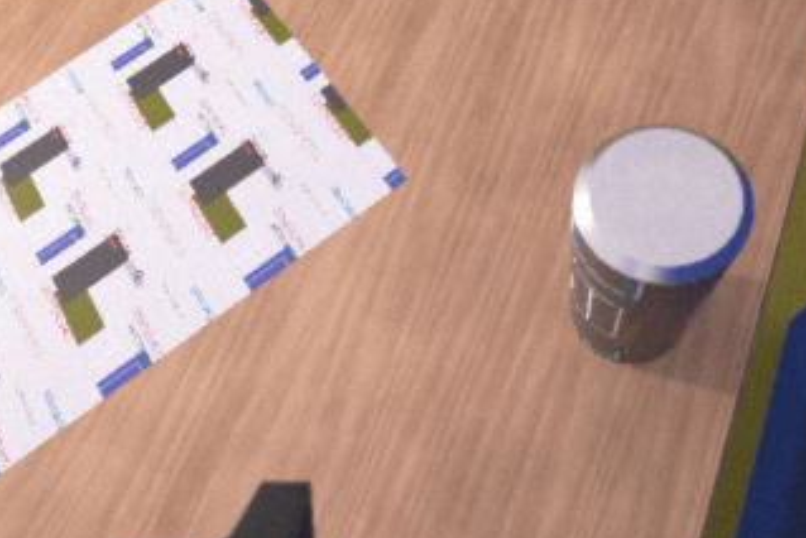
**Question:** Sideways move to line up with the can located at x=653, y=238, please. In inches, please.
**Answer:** 1.2 inches right

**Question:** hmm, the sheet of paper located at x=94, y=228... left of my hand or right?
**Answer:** left

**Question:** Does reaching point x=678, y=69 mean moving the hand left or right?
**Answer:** right

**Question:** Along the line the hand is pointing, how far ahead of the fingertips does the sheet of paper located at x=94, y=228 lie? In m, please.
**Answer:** 0.275 metres

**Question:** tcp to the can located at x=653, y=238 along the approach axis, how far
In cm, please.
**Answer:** 9.5 centimetres

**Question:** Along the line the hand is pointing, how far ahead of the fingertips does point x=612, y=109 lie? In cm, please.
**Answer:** 27.4 centimetres

